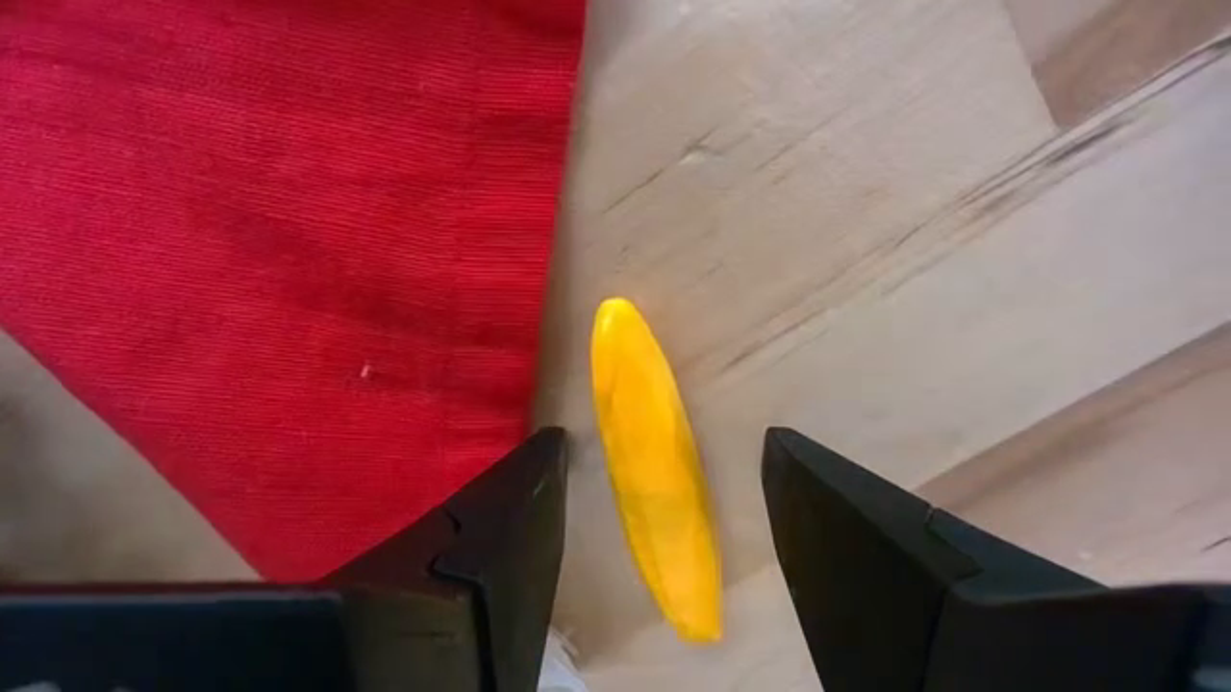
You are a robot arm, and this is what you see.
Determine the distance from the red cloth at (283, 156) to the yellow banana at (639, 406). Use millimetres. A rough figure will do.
64mm.

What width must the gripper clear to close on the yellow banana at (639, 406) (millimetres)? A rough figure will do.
15mm.

